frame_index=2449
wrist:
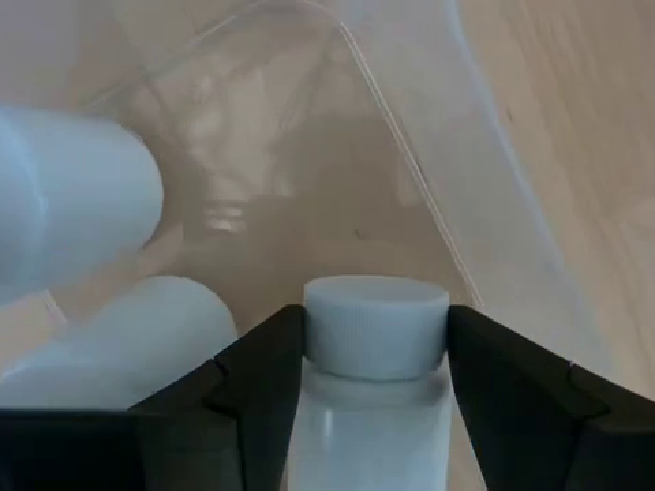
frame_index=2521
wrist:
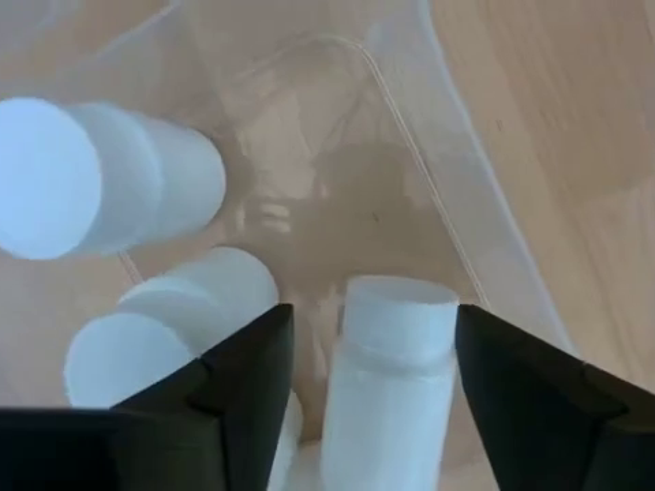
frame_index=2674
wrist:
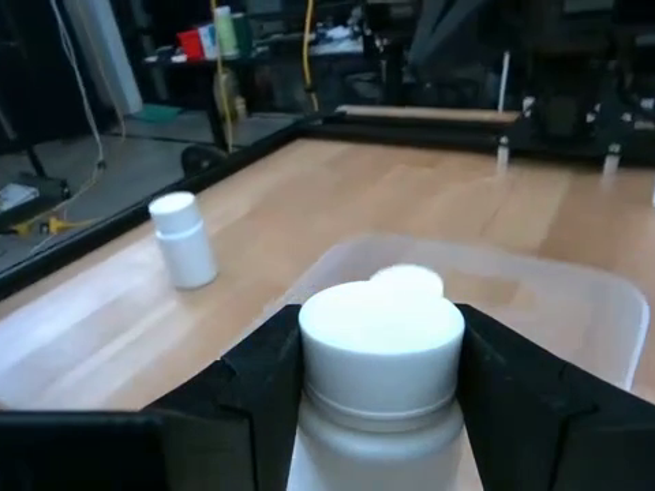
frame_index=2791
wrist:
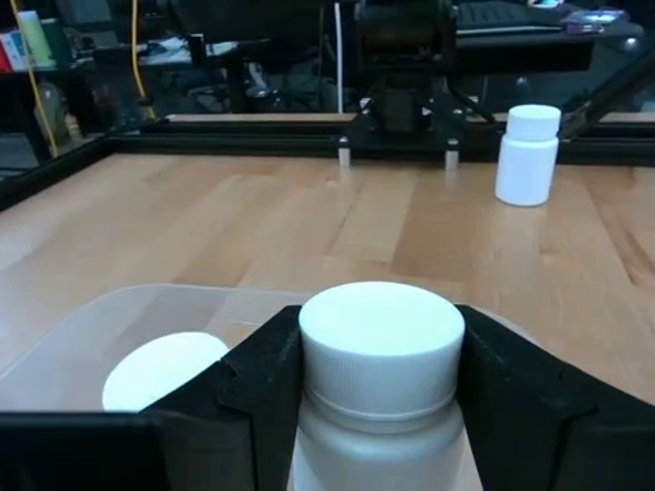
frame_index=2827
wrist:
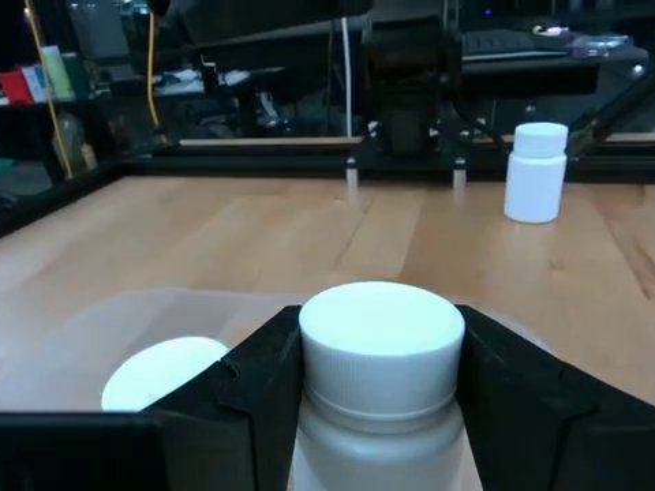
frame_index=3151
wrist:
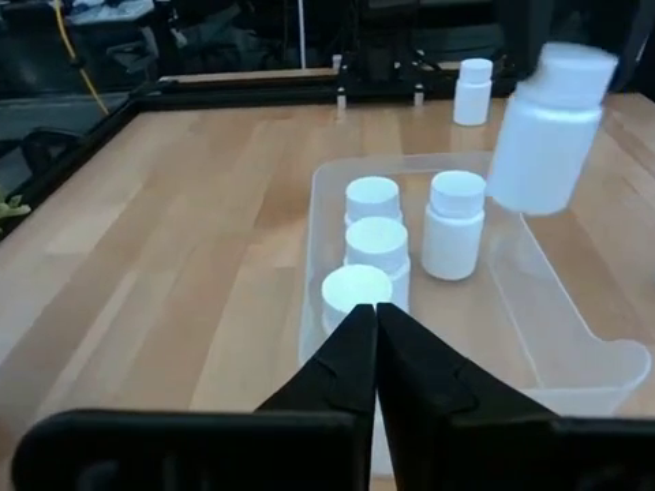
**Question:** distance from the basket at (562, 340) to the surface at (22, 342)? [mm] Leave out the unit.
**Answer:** 368

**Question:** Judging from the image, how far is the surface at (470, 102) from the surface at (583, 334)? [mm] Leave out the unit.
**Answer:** 342

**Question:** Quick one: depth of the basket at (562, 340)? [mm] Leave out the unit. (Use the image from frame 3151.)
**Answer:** 282

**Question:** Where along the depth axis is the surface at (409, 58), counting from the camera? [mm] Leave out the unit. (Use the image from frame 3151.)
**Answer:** 648

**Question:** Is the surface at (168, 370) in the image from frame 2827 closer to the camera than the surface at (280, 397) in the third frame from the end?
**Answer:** no

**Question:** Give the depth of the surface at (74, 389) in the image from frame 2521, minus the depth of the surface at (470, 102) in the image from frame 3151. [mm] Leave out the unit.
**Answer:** -438

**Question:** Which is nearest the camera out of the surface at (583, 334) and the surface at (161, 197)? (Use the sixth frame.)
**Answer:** surface at (583, 334)

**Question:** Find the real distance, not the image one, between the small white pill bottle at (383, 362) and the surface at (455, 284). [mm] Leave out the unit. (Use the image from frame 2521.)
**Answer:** 63

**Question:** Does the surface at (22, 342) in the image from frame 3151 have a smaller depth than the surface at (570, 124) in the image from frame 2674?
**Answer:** yes

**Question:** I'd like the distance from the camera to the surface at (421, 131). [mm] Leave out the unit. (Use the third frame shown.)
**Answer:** 594

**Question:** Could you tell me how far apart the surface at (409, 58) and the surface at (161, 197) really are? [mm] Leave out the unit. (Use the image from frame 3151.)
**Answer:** 415

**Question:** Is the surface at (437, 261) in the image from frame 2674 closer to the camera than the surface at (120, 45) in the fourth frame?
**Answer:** yes

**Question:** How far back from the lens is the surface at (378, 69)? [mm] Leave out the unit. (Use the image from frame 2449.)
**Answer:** 121

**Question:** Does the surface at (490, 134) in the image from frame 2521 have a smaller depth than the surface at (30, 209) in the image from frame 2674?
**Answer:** yes

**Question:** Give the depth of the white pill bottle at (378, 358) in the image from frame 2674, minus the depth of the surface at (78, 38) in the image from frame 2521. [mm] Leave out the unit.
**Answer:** -77

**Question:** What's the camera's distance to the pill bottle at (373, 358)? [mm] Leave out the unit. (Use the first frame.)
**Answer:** 91

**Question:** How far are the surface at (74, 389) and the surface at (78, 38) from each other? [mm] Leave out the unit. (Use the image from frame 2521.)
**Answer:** 130

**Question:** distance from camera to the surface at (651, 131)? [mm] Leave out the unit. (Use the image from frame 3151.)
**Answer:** 509

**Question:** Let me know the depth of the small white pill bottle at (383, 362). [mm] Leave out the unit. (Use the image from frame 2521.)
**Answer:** 113

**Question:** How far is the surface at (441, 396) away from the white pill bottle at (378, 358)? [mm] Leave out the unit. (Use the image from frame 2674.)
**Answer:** 16

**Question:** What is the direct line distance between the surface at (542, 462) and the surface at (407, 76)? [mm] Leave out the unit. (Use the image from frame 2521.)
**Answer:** 127

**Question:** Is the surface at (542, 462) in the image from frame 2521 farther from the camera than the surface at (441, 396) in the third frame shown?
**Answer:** no

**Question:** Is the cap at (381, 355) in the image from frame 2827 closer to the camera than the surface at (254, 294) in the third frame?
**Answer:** yes

